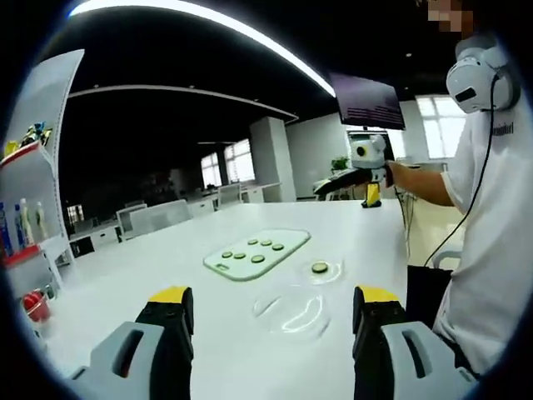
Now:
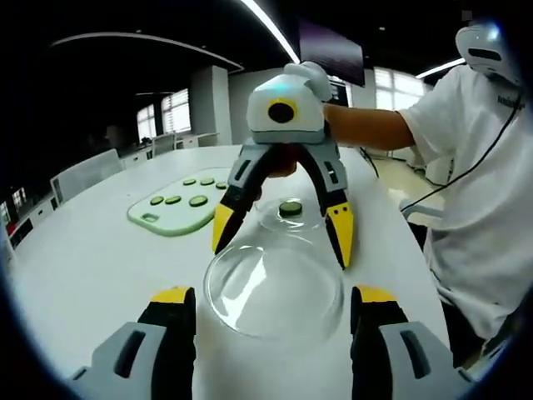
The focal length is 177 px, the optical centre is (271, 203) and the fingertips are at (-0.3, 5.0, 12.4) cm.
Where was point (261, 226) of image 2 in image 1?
[294, 280]
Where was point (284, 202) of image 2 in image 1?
[315, 263]
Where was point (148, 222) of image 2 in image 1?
[221, 270]
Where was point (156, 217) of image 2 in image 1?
[227, 267]
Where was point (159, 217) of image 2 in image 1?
[229, 267]
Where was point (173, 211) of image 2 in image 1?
[240, 264]
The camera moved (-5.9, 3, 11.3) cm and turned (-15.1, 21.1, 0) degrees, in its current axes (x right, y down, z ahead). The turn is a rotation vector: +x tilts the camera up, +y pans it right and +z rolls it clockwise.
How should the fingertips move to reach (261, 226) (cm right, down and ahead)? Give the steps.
Same point in image 1: (294, 280)
Lens distortion: too large to triangulate
Estimated depth ≈ 21.7 cm
Right of the camera = (x - centre x) · depth / focal length = (261 - 271) · 21.7 / 177 = -1.2 cm
Down from the camera = (y - centre y) · depth / focal length = (226 - 203) · 21.7 / 177 = 2.8 cm
From the fingertips = (right, down, depth) - fingertips = (-1.2, 2.8, 21.7) - (-0.3, 5.0, 12.4) = (-0.9, -2.2, 9.3) cm
Would the fingertips close on that exact spot? no
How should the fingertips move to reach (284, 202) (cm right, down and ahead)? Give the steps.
Same point in image 1: (315, 263)
Lens distortion: too large to triangulate
Estimated depth ≈ 25.8 cm
Right of the camera = (x - centre x) · depth / focal length = (284 - 271) · 25.8 / 177 = 1.9 cm
Down from the camera = (y - centre y) · depth / focal length = (202 - 203) · 25.8 / 177 = -0.1 cm
From the fingertips = (right, down, depth) - fingertips = (1.9, -0.1, 25.8) - (-0.3, 5.0, 12.4) = (2.2, -5.1, 13.4) cm
Would the fingertips close on that exact spot? no
